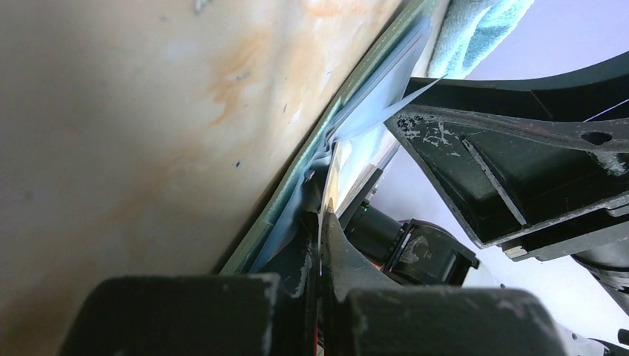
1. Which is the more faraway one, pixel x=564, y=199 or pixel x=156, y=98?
pixel x=564, y=199
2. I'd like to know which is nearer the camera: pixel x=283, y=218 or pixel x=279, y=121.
pixel x=279, y=121
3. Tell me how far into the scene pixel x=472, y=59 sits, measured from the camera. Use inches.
13.6 inches
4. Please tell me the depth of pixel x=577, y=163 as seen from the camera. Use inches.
5.2 inches
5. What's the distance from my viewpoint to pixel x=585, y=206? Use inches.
5.1 inches
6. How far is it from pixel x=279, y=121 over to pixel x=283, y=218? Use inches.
1.6 inches
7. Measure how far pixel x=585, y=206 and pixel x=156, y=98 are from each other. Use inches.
6.2 inches
